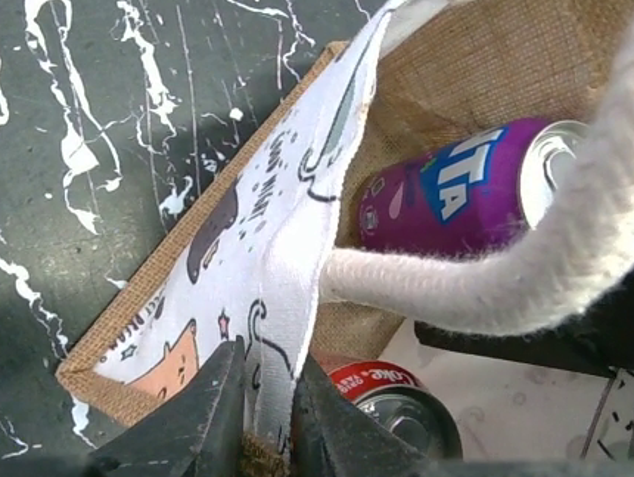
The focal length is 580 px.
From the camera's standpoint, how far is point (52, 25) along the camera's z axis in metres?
0.26

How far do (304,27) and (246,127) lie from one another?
0.215 ft

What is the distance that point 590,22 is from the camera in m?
0.20

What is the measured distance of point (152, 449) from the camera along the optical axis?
0.08 m

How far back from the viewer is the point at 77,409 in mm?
245

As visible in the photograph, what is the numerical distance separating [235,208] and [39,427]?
141mm

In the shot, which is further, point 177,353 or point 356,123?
point 177,353

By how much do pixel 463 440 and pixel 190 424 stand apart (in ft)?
0.60

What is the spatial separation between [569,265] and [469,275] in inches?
0.71

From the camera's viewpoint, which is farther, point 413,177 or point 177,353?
point 413,177

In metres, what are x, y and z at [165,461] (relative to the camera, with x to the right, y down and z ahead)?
(-0.020, 0.030, 0.073)

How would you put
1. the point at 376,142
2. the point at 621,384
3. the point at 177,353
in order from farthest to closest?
the point at 376,142 > the point at 621,384 > the point at 177,353

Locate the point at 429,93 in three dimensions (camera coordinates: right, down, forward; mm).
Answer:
(50, -65, 271)

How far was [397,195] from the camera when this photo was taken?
27.6 cm

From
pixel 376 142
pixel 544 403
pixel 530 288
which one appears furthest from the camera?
pixel 376 142

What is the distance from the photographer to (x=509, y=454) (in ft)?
0.75

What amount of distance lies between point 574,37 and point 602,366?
4.44 inches

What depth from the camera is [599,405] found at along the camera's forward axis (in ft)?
0.69

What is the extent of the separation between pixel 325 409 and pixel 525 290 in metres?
0.04

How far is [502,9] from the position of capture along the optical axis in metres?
0.22

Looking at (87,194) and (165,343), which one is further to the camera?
(87,194)

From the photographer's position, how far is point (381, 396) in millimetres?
187

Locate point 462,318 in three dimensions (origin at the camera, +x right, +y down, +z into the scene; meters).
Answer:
(0.024, 0.013, 0.097)
